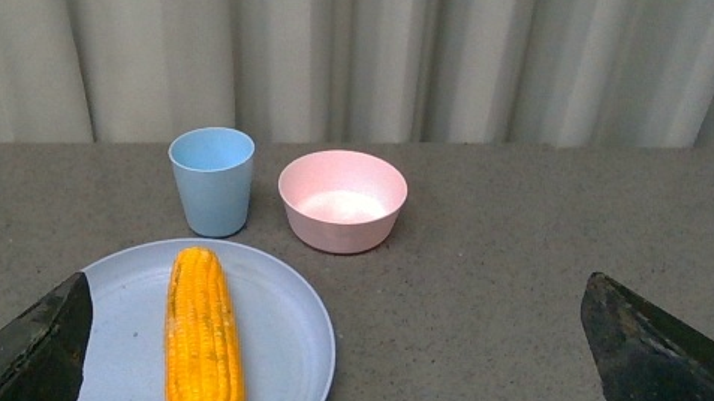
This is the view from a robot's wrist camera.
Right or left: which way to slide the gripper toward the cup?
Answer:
Left
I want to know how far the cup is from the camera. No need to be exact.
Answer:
52 cm
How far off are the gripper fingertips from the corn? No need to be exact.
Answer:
31 cm
